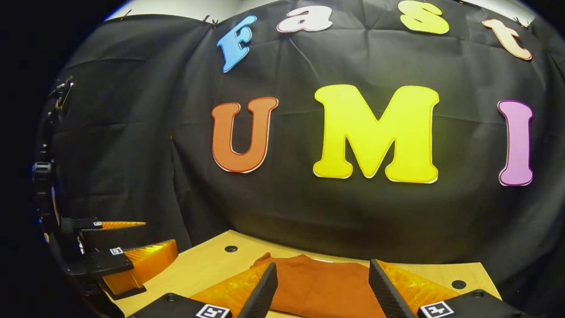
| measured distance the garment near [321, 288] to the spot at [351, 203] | 30 cm |
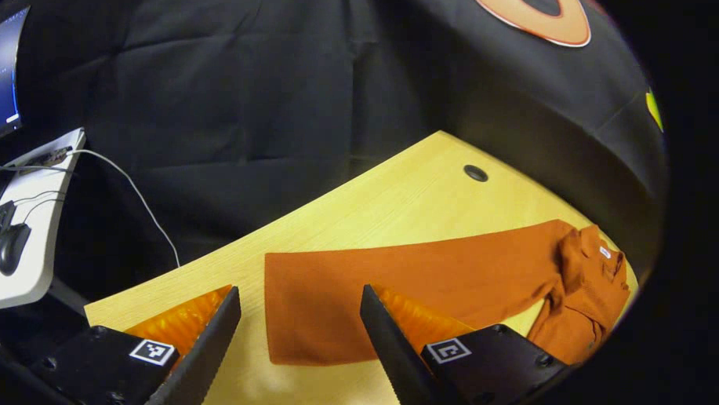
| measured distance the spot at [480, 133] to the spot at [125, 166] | 92 cm |
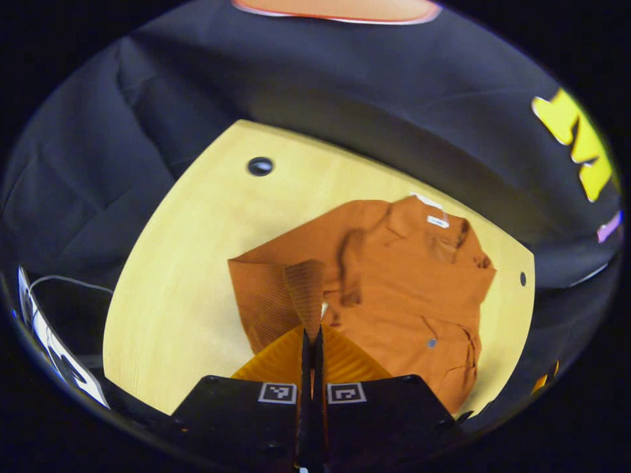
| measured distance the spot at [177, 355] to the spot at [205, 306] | 11 cm |
